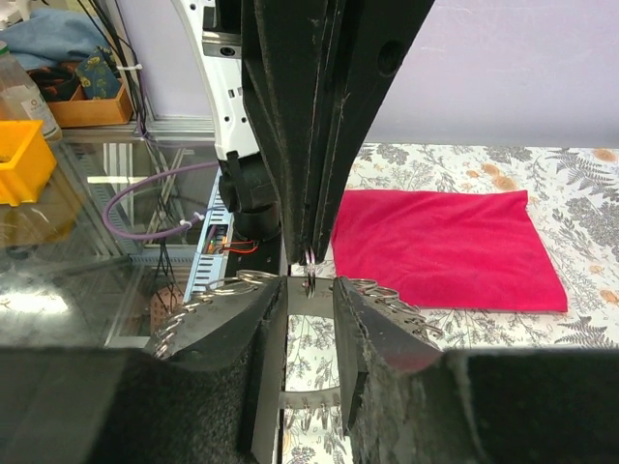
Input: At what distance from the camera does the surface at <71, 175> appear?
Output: 0.631 metres
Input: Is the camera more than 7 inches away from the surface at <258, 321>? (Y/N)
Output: N
